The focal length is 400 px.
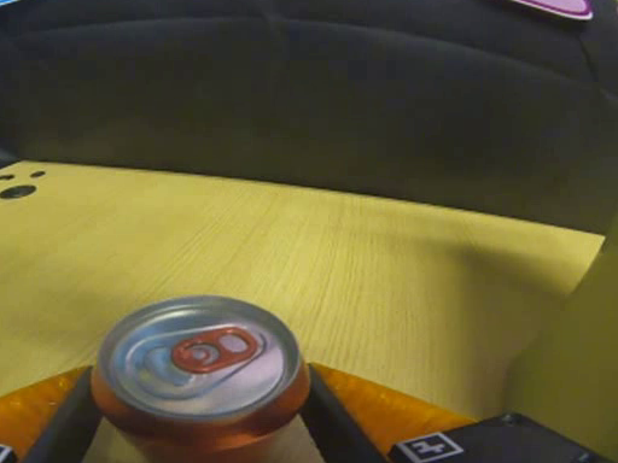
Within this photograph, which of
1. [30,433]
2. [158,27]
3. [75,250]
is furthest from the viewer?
[158,27]

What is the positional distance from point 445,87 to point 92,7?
0.416 m

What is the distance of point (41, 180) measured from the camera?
438mm

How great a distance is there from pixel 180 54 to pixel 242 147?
16.5cm

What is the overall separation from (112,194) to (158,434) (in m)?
0.401

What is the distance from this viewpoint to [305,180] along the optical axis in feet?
1.707

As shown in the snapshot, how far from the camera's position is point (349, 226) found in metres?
0.411

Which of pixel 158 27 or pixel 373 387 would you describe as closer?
pixel 373 387

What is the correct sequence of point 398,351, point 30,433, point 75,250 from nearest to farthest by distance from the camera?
point 30,433 < point 398,351 < point 75,250

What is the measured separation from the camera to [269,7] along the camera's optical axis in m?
0.332

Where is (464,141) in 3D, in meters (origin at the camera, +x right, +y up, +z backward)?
(0.197, 0.120, -0.431)

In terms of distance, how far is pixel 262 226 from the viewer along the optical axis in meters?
0.385

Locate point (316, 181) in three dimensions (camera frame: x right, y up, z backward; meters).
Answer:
(0.012, 0.077, -0.518)

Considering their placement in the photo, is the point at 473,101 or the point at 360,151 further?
the point at 360,151

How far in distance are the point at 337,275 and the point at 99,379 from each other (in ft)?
0.766

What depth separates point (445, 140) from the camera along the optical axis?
1.424 ft

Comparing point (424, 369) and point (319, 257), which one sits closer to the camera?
point (424, 369)

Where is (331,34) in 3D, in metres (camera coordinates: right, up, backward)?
(0.039, 0.230, -0.352)

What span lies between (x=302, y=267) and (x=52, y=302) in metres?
0.204

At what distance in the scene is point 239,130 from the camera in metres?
0.479

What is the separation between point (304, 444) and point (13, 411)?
133 mm

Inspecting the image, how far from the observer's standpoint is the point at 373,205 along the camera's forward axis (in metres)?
0.484

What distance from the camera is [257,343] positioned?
12.2cm
